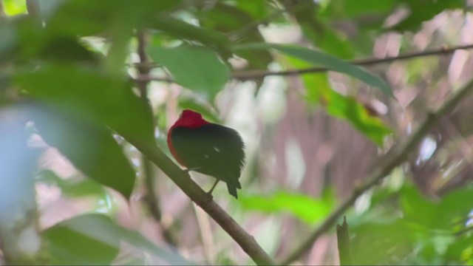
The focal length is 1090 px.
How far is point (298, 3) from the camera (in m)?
1.181
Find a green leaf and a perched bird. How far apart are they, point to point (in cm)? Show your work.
Green leaf: pixel (324, 61), depth ≈ 87.6 cm
Perched bird: pixel (208, 148), depth ≈ 100.3 cm
Offset in the image plane ≈ 12.1 cm
Depth offset = 100.3 − 87.6 = 12.7 cm
Distance = √(offset in the image plane² + depth offset²) = √(12.1² + 12.7²) = 17.5 cm
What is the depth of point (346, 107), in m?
1.423
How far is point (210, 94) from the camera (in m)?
0.784
